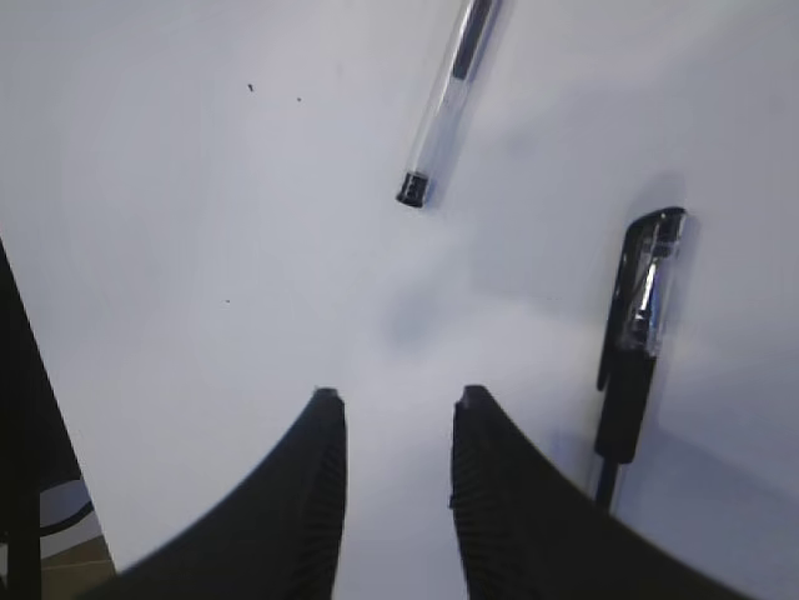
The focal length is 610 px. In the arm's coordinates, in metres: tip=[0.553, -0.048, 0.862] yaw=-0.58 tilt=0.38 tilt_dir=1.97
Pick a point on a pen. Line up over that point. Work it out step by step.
Pen: at (451, 90)
Where the gripper would land: (460, 316)
Error right in the image ≈ -0.005 m
Error up in the image ≈ 0.065 m
Image right, in the arm's axes = (cos(yaw), sin(yaw)) = (cos(-0.58), sin(-0.58)) = (0.836, -0.548)
Image up, in the arm's axes = (-sin(yaw), cos(yaw)) = (0.548, 0.836)
Move = error right · image right + error up · image up = -0.005 · (0.836, -0.548) + 0.065 · (0.548, 0.836) = (0.031, 0.057) m
Target = tip + move = (0.553, -0.048) + (0.031, 0.057) = (0.584, 0.009) m
Length of the move = √(0.031² + 0.057²) = 0.065 m
Lined up to begin with (within 0.02 m)? 0.065 ≥ 0.02, so no
